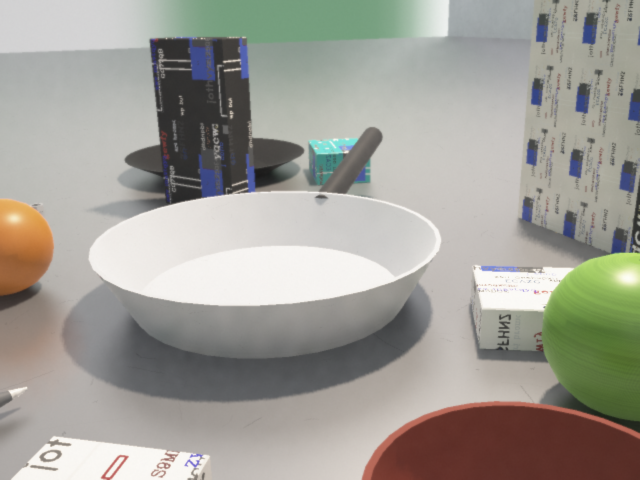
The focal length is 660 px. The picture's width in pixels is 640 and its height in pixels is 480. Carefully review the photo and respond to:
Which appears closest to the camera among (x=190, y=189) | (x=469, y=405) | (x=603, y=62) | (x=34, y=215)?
(x=469, y=405)

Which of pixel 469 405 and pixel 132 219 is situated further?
pixel 132 219

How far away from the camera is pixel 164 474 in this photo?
9.92 inches

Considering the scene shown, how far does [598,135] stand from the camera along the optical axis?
0.535 meters

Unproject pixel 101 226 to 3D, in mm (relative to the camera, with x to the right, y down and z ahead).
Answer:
(-213, -13, 645)

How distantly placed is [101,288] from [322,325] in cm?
20.5

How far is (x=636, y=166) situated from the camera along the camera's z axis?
50.5 cm

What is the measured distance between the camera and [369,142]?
0.675 meters

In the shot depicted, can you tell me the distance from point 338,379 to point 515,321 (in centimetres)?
10.9

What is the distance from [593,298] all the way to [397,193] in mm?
445

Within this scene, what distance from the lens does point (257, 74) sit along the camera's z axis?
7.472ft

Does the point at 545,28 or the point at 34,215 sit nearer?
the point at 34,215

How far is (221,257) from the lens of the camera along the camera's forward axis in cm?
54.3

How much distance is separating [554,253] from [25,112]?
4.208ft

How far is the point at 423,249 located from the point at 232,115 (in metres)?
0.267

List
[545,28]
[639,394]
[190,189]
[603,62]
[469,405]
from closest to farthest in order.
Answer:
[469,405], [639,394], [603,62], [545,28], [190,189]

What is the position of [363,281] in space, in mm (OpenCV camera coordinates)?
(32, 31, 487)

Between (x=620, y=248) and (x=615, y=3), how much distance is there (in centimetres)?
18.9

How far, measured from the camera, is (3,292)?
0.473 metres

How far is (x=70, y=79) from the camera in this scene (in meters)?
2.256

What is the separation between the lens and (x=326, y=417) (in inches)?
13.04

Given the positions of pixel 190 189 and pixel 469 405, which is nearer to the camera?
pixel 469 405

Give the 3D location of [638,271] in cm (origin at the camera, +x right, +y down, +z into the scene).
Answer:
(14.6, 1.4, 30.3)
